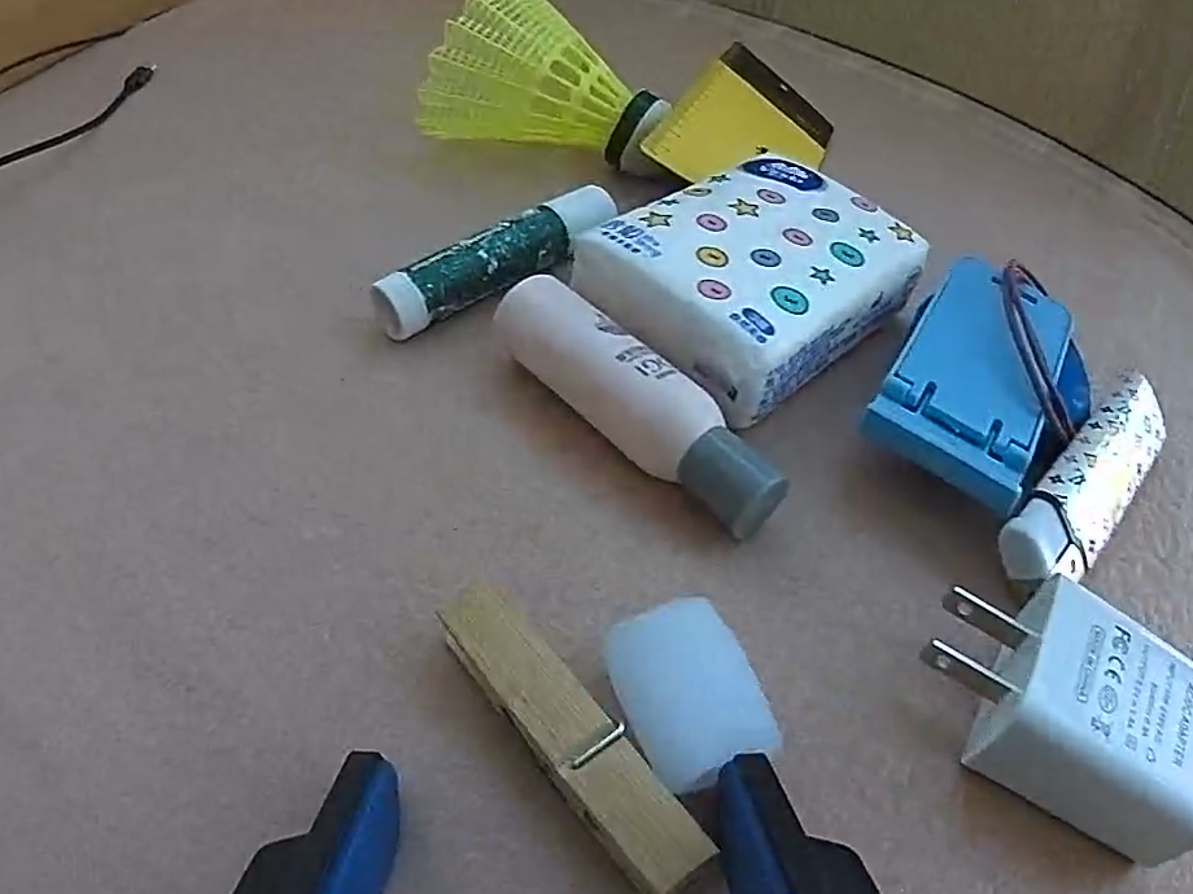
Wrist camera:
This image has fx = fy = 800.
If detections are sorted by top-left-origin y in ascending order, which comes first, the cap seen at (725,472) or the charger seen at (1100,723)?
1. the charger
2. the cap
2
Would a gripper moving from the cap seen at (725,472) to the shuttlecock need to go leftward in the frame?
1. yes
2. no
1
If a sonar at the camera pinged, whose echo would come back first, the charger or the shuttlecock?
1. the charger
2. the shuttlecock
1
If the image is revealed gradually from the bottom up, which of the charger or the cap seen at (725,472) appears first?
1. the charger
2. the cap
1
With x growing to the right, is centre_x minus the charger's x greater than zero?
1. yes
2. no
2
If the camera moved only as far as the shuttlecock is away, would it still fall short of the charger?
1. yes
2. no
2
